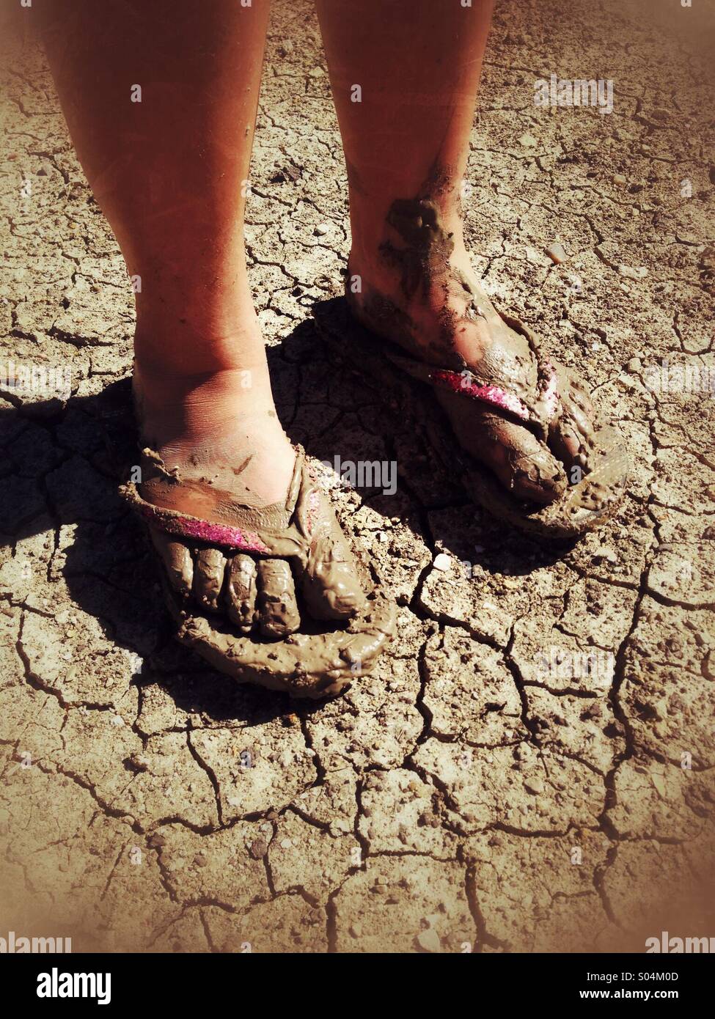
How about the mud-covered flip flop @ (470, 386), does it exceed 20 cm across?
no
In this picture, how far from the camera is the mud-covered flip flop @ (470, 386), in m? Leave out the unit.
0.553
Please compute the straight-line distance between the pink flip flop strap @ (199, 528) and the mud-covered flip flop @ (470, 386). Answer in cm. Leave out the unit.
17.2
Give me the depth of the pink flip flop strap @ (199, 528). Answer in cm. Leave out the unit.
51.2
